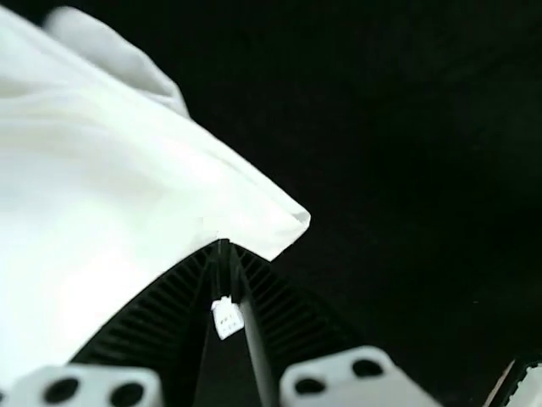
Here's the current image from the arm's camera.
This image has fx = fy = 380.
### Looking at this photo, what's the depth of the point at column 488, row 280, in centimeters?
roughly 19.2 cm

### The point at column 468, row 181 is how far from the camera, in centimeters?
roughly 16.9 cm

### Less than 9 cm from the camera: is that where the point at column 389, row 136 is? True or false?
false

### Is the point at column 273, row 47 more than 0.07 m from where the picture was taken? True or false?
true

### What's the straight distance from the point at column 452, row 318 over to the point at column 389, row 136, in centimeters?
roughly 11.0 cm

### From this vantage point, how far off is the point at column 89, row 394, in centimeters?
roughly 6.8 cm

